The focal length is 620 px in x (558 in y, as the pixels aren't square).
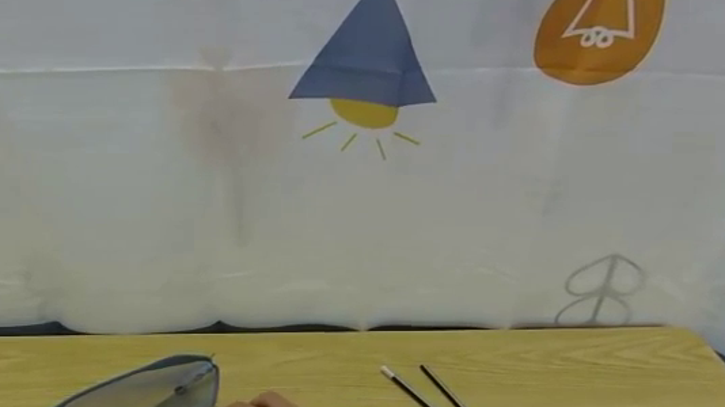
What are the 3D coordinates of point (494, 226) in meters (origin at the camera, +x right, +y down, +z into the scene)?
(0.140, 0.030, 0.702)

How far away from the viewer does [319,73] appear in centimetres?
59.2

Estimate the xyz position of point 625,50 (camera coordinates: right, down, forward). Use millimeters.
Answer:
(226, -142, 620)

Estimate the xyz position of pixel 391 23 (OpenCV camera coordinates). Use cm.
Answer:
(2.1, -16.2, 56.8)

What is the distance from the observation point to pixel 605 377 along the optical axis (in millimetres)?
685

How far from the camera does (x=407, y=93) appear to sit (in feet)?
1.973

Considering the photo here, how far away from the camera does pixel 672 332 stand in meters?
0.765

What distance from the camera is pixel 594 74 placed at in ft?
2.061

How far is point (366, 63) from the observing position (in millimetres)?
587

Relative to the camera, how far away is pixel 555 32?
61.0 cm

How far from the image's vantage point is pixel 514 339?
74.2 cm

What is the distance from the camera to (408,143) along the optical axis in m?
0.628
